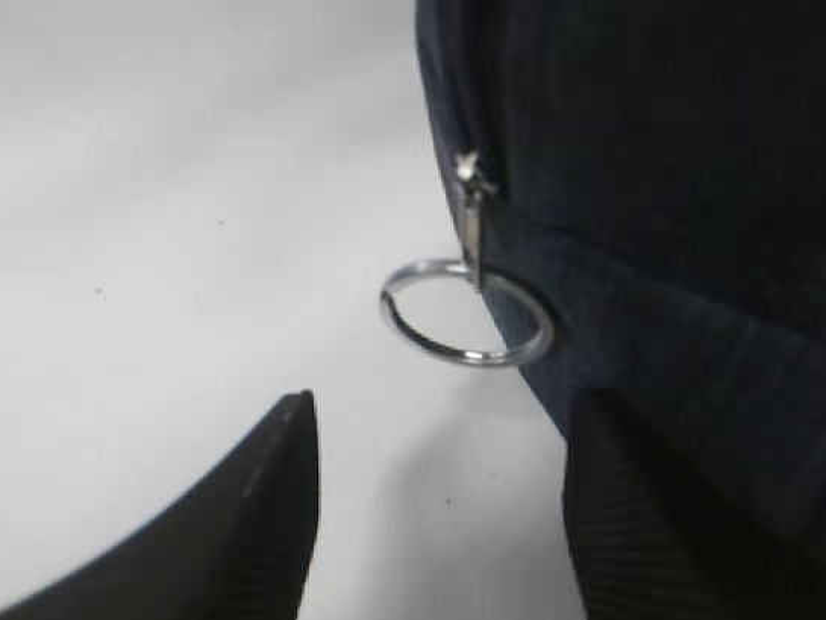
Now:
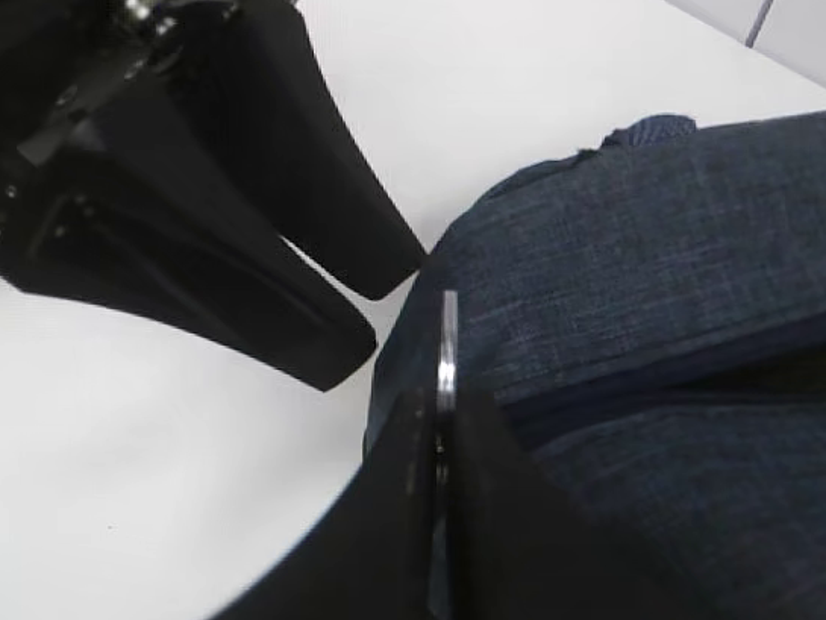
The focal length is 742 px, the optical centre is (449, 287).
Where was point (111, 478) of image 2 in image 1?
[87, 243]
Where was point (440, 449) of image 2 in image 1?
on the gripper
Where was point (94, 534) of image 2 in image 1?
[67, 308]
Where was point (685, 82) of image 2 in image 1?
out of view
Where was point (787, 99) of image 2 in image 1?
out of view
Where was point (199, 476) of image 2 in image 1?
[202, 230]
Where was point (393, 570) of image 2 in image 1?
on the gripper
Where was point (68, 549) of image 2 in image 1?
[33, 329]
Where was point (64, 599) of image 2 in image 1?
[28, 388]
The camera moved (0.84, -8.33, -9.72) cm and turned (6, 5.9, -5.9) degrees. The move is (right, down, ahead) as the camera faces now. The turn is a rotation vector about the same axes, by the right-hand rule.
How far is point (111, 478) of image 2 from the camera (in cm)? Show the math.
Match in image 1: (87, 243)
Lens distortion: small
Corrected for the turn = (87, 243) rotated by (-6, -5.9, 5.9) degrees = (-9, 277)
Shift in y = 277 − 478 = -201 px
Pixels from centre = 277 − 287 = -10 px
Depth = (focal length × move down − pixels from centre × move ahead) ÷ shift = (742 × (-8.33) − (-10) × (-9.72)) ÷ (-201) = (-6180.86 − 97.2) ÷ (-201) = -6278.06 ÷ (-201) = 31.2 cm
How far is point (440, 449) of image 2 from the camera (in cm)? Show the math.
Match in image 1: it moves with the camera, so can't triangulate
Estimated depth ≈ 10.5 cm
